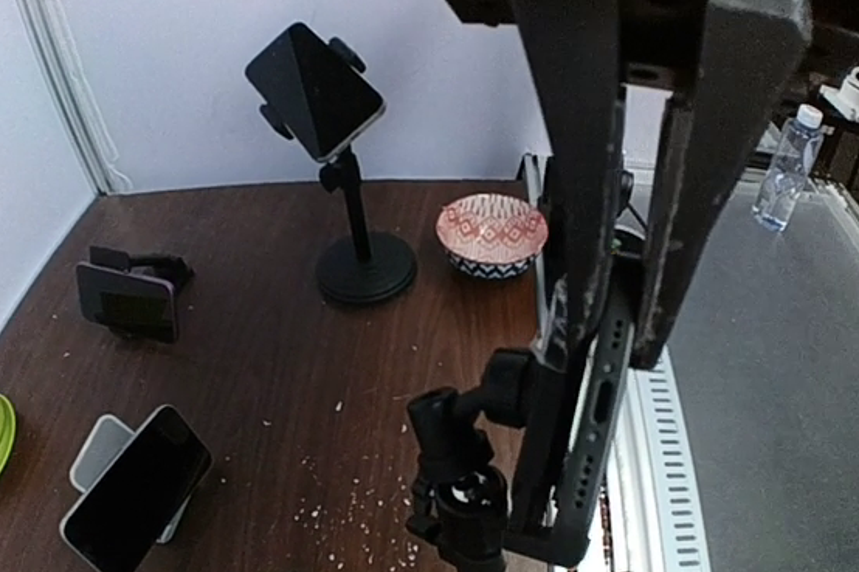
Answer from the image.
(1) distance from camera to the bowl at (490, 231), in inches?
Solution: About 23.1 in.
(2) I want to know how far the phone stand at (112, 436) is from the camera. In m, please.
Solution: About 0.342 m.
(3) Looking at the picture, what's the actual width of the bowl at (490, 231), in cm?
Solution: About 11.7 cm.
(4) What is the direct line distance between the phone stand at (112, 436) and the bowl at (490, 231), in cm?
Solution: About 44.0 cm.
